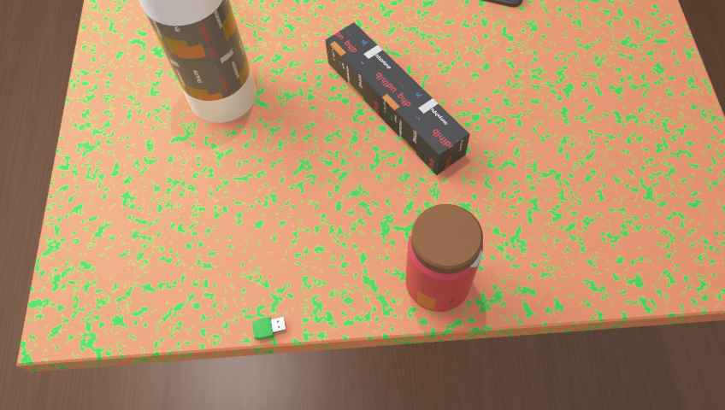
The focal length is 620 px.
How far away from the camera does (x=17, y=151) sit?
176.8 centimetres

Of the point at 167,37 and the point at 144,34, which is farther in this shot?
the point at 144,34

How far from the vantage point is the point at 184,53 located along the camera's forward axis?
1.891ft

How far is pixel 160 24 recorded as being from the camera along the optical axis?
0.55 m

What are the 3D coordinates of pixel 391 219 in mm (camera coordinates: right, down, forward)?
(29, 14, 617)

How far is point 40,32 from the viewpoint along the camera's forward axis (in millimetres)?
1970

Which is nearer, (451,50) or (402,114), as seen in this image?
(402,114)

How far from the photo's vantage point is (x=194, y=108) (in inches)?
26.29

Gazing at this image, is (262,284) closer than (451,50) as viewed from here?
Yes

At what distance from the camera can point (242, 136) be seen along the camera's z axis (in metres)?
0.67

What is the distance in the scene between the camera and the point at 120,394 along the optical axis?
1450 millimetres

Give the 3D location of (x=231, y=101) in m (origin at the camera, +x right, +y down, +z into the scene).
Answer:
(-0.138, -0.109, 0.652)

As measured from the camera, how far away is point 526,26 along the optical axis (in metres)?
0.72

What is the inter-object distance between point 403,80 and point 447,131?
3.01 inches

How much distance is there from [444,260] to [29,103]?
1760 millimetres

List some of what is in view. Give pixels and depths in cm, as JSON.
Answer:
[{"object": "jar", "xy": [443, 256], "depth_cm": 47.8}, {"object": "box", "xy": [397, 98], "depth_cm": 63.3}, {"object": "plug", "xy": [268, 327], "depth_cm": 56.4}]

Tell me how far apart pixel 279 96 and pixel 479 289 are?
30.5cm

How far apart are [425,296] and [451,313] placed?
0.05 meters
